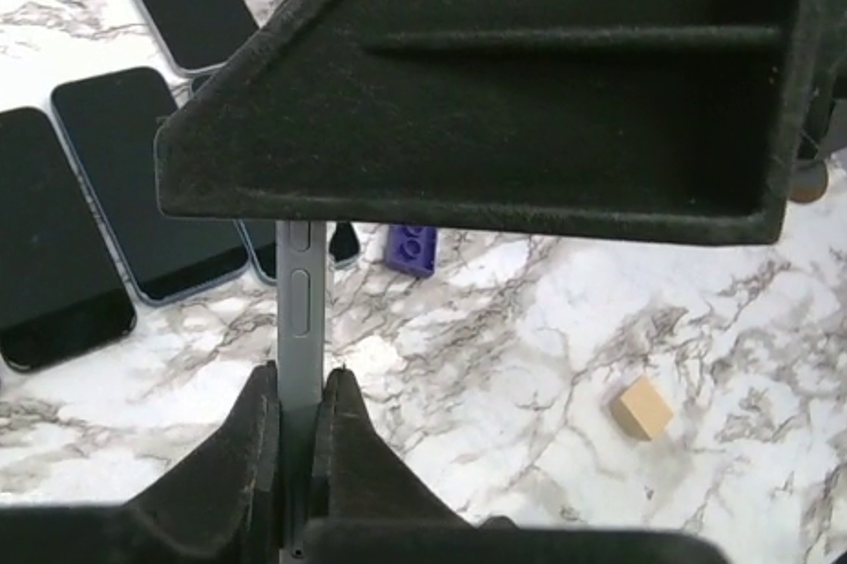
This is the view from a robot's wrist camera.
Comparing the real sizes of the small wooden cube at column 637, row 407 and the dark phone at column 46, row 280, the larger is the dark phone.
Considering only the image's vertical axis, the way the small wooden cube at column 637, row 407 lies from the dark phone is down.
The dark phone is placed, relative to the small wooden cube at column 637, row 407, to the left in this shot.
